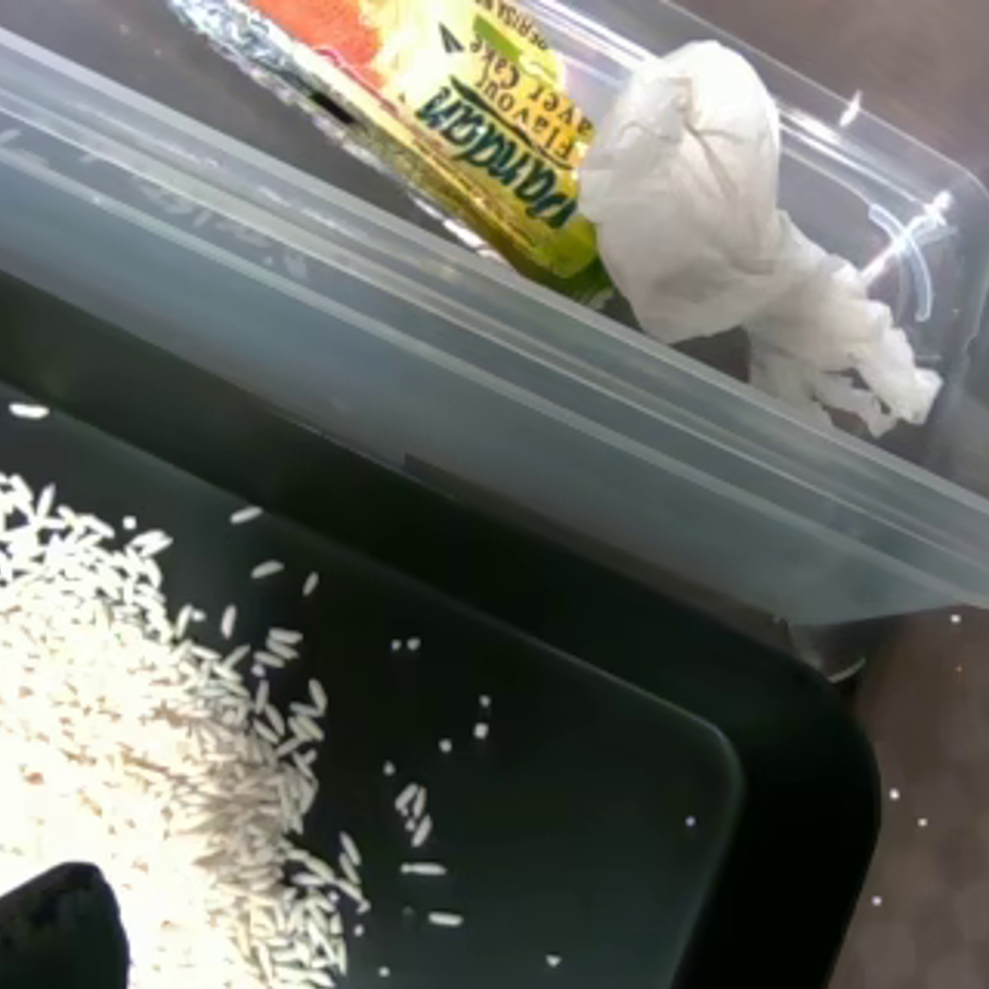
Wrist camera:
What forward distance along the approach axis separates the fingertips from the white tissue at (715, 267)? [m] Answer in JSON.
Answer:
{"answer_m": 0.120}
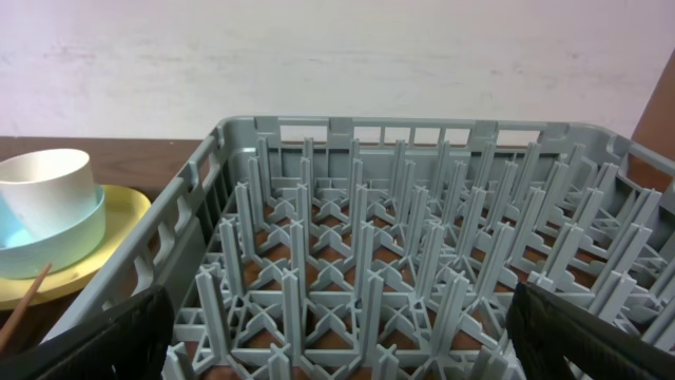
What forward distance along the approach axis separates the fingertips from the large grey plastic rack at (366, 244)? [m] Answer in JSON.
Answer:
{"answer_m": 0.153}
